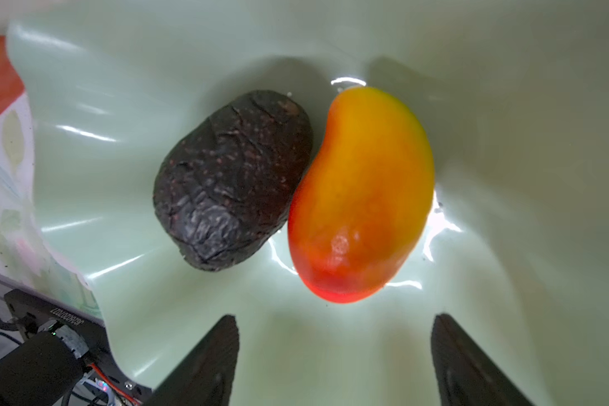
Operator: To make the avocado bump the mango by a sideways shove, should the shove go rightward or leftward, as the camera sees it?
Robot: rightward
Operator: After rotating the photo 90 degrees clockwise, is the avocado higher or lower than the mango?
Robot: higher
